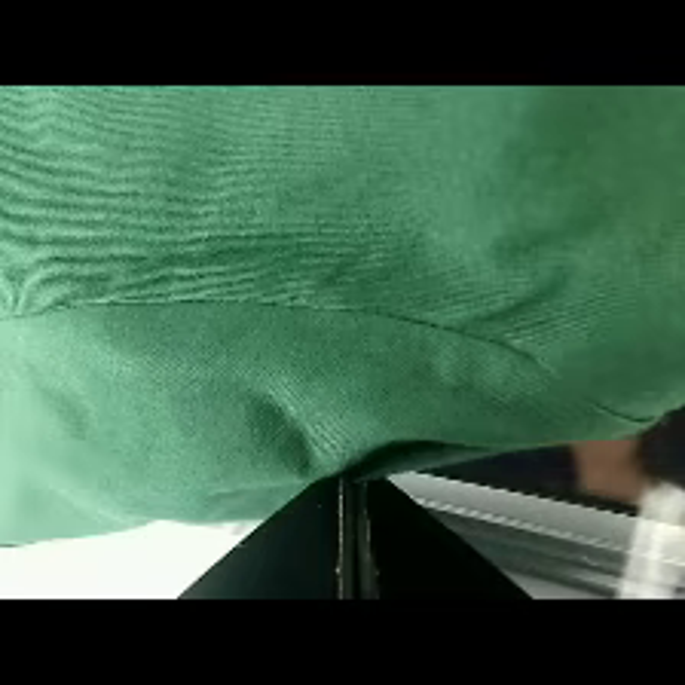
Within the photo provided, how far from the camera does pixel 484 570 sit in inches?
4.24

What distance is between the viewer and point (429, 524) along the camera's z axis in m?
0.127

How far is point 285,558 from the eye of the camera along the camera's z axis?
4.39 inches

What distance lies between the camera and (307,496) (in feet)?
0.472

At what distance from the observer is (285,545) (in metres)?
0.117
